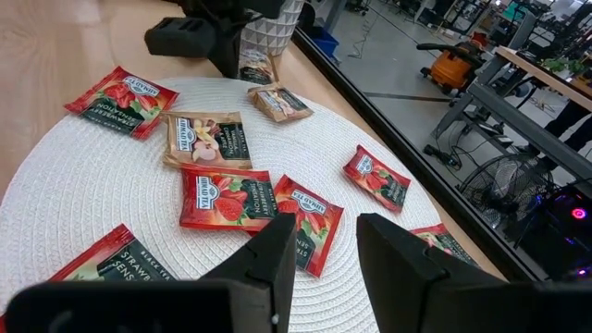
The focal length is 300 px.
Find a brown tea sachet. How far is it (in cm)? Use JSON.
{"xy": [206, 134], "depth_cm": 27.1}
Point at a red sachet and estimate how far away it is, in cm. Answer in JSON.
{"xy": [366, 170], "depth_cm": 33.4}
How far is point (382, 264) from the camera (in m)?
0.080
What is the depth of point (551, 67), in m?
2.033
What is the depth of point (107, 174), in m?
0.214
